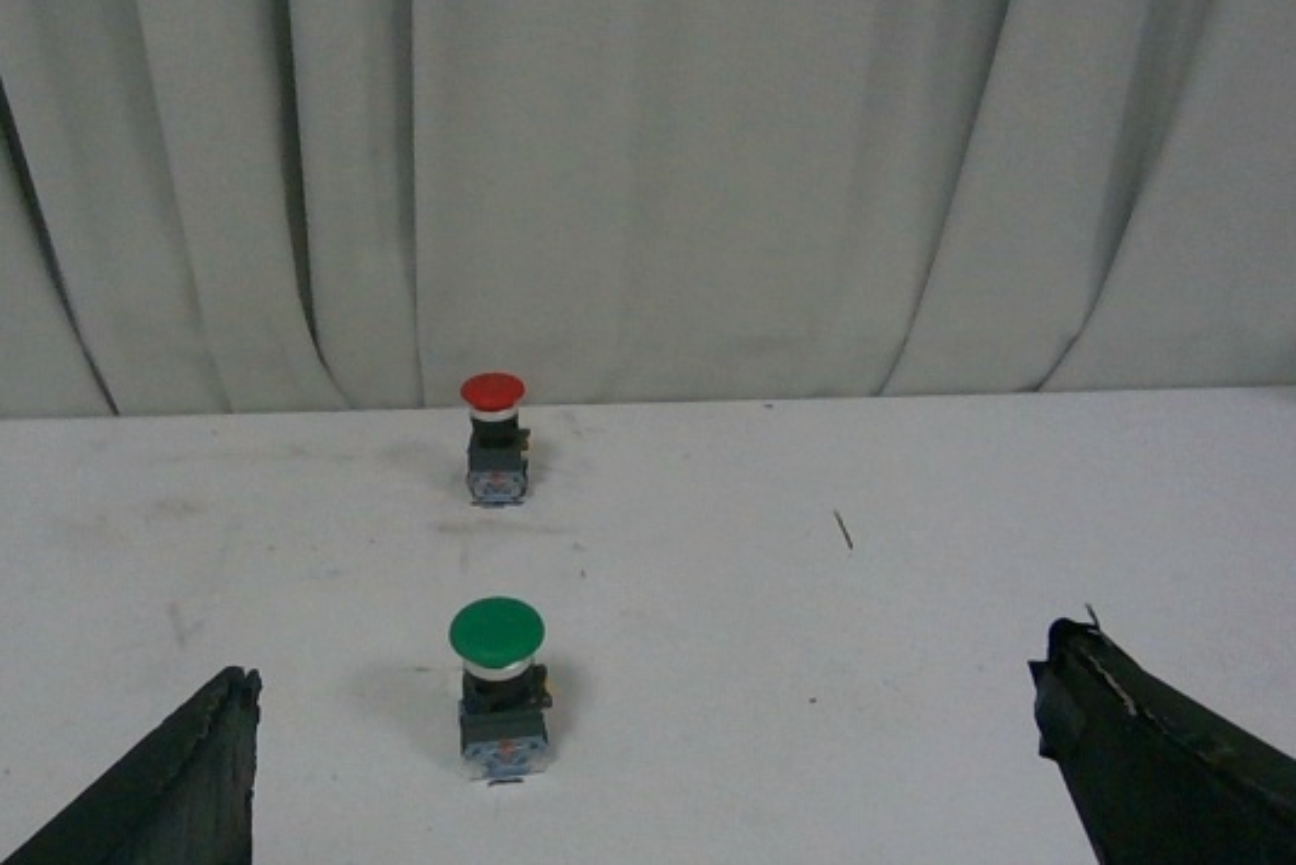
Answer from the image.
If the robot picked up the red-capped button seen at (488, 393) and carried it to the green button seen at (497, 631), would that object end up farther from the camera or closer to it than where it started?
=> Closer
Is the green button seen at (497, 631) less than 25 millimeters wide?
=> Nope
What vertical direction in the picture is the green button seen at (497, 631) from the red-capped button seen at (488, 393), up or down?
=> Down
